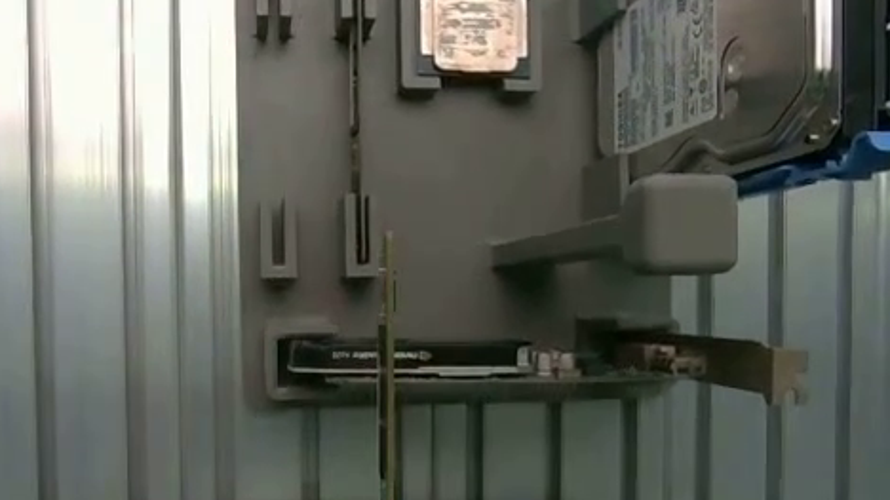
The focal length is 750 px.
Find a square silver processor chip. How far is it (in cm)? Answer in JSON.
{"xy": [472, 14], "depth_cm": 33.3}
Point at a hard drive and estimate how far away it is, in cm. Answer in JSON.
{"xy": [721, 56], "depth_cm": 25.6}
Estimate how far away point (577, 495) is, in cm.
37.0
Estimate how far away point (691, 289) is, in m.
0.375
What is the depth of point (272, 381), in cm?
30.4
